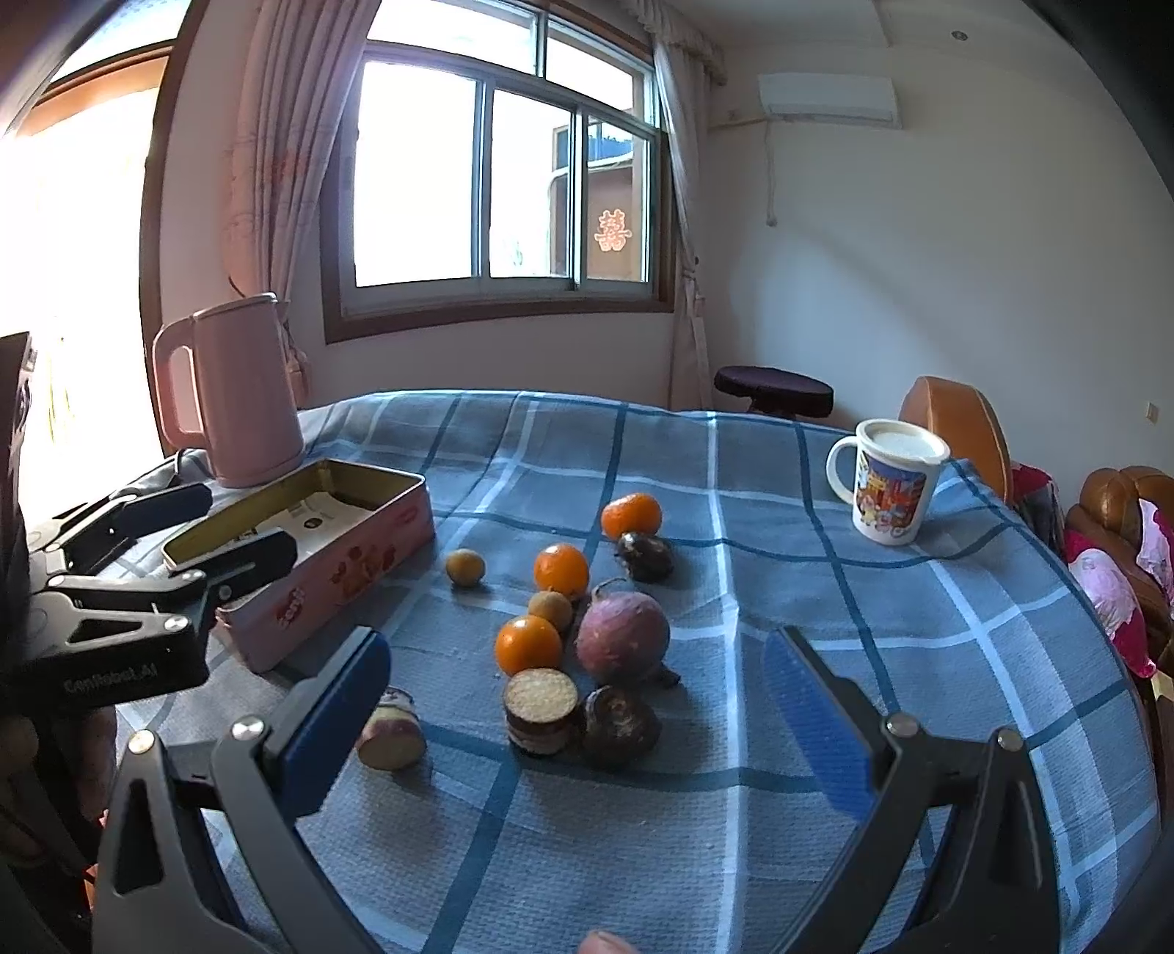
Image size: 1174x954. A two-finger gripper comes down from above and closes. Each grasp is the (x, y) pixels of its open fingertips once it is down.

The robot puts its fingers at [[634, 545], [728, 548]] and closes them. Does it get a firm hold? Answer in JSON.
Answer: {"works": false, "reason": "misses"}

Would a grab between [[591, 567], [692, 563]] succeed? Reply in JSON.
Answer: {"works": true}

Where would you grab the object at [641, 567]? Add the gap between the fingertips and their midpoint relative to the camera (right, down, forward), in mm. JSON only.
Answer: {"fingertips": [[590, 567], [693, 563]], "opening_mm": 76, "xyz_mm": [50, 45, 316]}

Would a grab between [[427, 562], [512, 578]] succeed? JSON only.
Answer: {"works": true}

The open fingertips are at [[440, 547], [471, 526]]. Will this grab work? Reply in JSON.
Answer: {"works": false, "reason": "misses"}

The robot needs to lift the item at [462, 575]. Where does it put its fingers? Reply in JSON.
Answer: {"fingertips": [[422, 588], [508, 561]]}

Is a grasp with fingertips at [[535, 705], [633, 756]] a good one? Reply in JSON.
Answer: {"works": false, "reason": "too_narrow"}

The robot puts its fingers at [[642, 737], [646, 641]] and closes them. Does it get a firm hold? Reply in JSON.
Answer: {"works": false, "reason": "finger_hits_object"}

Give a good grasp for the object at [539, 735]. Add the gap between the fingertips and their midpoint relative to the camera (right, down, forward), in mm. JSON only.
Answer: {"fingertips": [[572, 779], [591, 688]], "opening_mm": 55, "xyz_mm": [5, 108, 193]}

